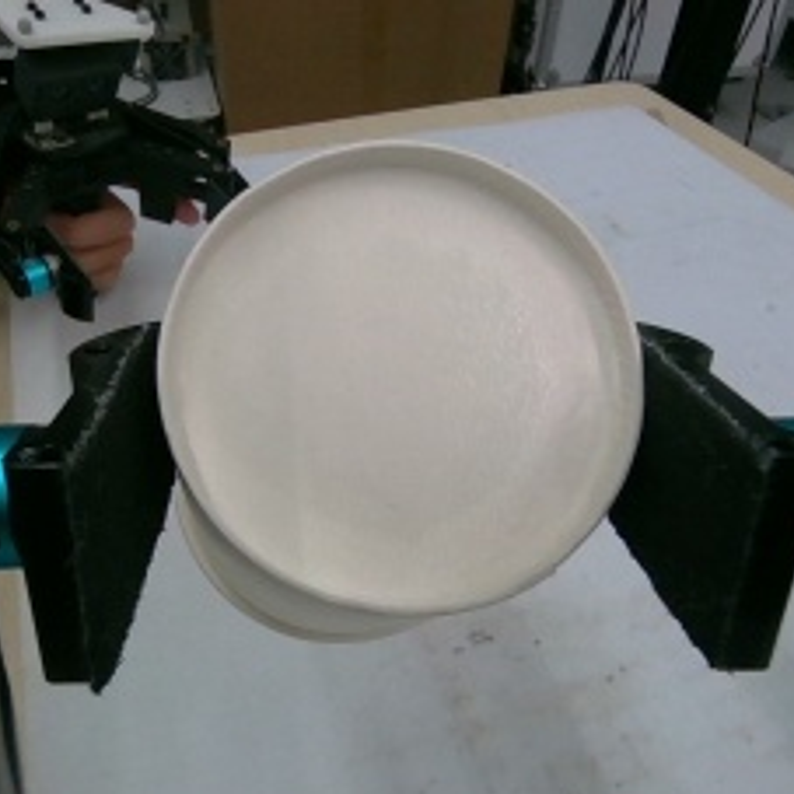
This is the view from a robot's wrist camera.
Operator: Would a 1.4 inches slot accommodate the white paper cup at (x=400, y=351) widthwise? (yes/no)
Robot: no
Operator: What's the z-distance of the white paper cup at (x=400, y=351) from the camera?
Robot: about 3.8 inches
